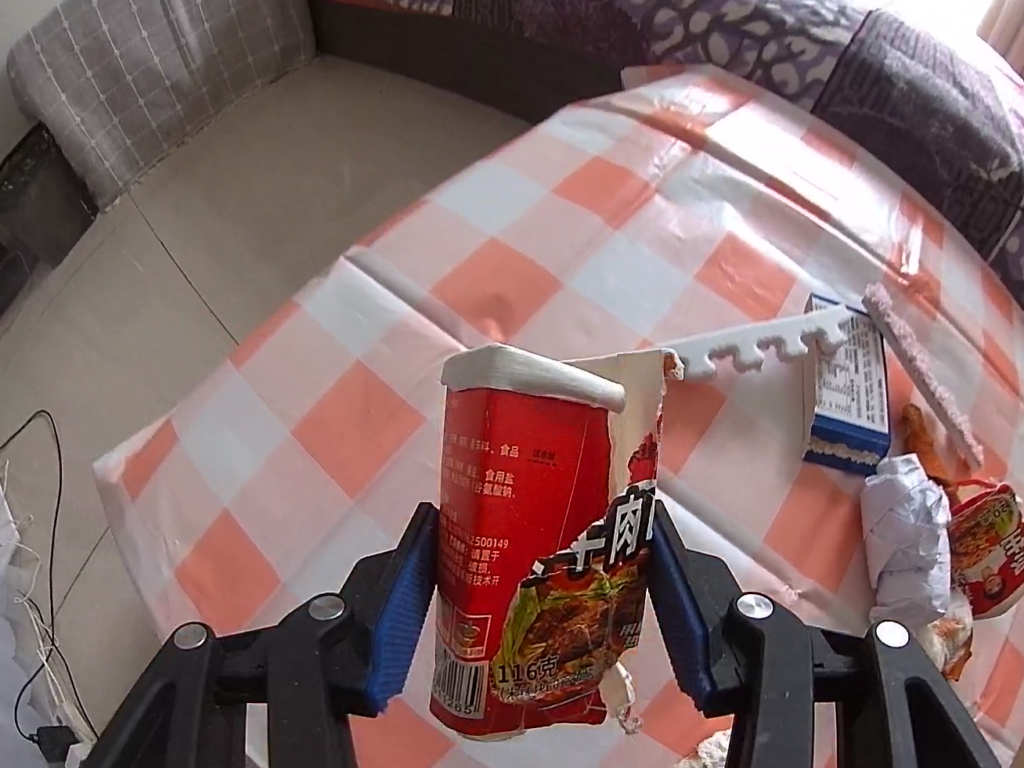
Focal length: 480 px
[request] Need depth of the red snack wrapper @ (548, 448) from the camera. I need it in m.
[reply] Approximately 0.095 meters.
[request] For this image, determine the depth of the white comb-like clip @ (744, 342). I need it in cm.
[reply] Approximately 23.6 centimeters.
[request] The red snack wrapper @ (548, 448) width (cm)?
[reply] Approximately 4.5 centimeters.
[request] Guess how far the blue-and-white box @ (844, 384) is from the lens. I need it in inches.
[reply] Approximately 9.3 inches.
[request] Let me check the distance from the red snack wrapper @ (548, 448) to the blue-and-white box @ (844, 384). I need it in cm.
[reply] Approximately 22.1 centimeters.
